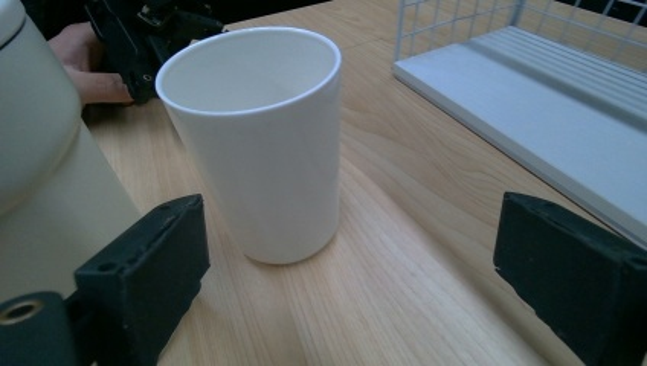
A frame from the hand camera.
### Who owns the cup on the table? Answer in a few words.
Can't tell from the photo

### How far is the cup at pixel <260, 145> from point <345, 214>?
10cm

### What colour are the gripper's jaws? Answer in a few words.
Black or very dark

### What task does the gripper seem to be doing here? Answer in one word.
Grasping

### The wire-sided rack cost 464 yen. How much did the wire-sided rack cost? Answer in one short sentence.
The rack cost 464 yen.

